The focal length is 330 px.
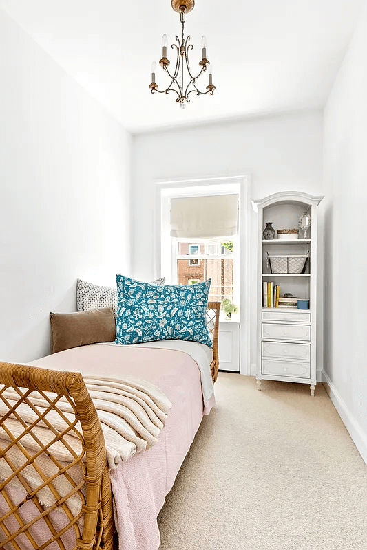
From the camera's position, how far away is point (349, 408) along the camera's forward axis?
231cm

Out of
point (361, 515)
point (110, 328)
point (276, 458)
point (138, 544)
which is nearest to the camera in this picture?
point (138, 544)

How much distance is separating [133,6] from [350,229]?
203 centimetres

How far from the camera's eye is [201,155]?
3678 millimetres

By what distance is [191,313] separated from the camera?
2.41 m

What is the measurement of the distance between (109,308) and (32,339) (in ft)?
2.06

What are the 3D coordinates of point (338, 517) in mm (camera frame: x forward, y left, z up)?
(1492, -700, -1097)

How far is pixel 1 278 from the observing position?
2051 mm

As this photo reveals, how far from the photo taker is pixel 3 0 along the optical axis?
1.97 metres

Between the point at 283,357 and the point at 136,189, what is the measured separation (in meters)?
2.48

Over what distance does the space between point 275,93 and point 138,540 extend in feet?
10.9

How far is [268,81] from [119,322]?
236cm

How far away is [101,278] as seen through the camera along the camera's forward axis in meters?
3.26

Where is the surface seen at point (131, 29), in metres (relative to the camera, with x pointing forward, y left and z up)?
(2.22, 0.35, 1.66)

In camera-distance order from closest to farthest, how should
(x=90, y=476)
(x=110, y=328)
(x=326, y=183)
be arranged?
1. (x=90, y=476)
2. (x=110, y=328)
3. (x=326, y=183)

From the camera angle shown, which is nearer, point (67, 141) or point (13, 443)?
point (13, 443)

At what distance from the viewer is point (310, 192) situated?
338cm

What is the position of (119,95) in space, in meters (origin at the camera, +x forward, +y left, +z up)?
(3.05, 0.59, 1.66)

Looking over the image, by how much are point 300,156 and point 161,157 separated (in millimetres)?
1531

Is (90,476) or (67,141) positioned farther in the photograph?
(67,141)

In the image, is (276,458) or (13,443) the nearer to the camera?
(13,443)

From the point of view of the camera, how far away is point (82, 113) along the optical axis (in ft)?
9.66

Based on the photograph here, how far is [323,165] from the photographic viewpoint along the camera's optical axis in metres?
3.32
